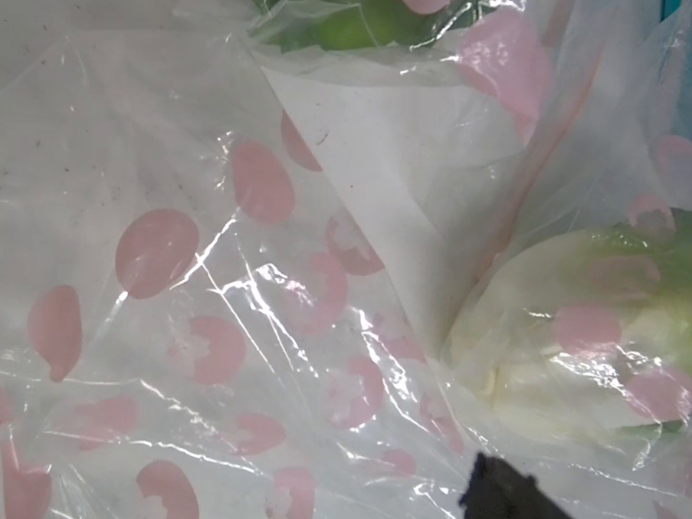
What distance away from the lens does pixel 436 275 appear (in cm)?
30.3

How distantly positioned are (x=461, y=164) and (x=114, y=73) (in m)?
0.20

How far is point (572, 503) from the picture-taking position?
0.39m

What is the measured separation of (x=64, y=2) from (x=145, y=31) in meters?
0.03

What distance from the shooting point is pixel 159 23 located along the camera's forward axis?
0.20 metres

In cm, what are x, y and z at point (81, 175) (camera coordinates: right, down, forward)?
(-10.6, -3.1, 18.8)

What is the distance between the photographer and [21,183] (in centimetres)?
17.5

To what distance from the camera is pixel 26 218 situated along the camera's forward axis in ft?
0.58

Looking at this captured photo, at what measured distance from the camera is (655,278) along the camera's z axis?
265mm

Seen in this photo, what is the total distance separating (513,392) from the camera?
0.895ft

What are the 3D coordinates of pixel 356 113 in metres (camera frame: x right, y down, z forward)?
(0.003, -0.070, 0.265)

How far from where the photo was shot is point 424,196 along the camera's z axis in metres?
0.29

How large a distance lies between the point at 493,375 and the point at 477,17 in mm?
161

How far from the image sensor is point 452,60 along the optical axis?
181mm

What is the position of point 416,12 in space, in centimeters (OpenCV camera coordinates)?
(2.1, -7.5, 16.8)
